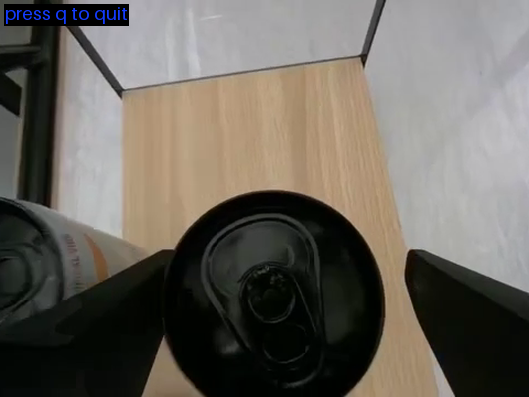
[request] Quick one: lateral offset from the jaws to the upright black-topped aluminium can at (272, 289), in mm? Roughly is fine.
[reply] 6 to the left
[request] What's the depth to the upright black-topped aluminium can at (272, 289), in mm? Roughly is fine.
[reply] 84
